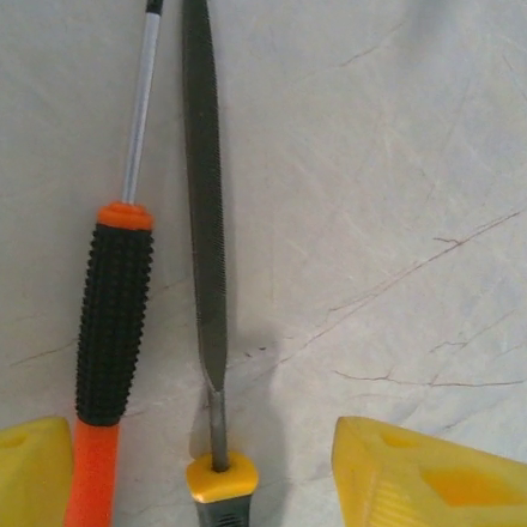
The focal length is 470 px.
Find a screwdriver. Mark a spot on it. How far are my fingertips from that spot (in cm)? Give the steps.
Where the fingertips would meet: pixel (203, 443), depth ≈ 9.3 cm
Screwdriver: pixel (122, 242), depth ≈ 9.2 cm
Forward = object depth − fingertip depth = 9.2 − 9.3 = -0.1 cm
Right of the fingertips ≈ -1.6 cm
Down from the fingertips ≈ -4.0 cm
Total distance = √(forward² + right² + down²) = √((-0.1)² + (-1.6)² + (-4.0)²) = 4.3 cm
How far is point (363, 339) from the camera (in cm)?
12.0
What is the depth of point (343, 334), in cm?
11.9
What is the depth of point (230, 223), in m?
0.10
